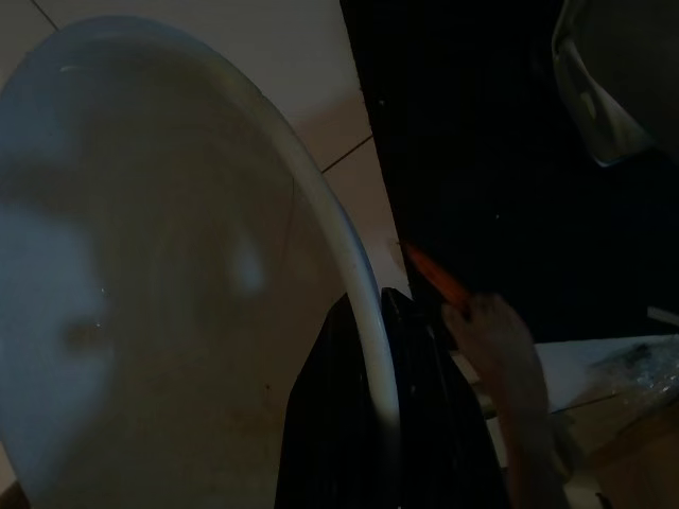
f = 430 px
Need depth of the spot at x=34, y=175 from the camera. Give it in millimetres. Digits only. 130
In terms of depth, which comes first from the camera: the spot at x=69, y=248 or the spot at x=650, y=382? spot at x=69, y=248
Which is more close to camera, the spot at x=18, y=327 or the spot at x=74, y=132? spot at x=74, y=132
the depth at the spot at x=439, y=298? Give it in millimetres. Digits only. 590
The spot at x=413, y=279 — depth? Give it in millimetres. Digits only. 592
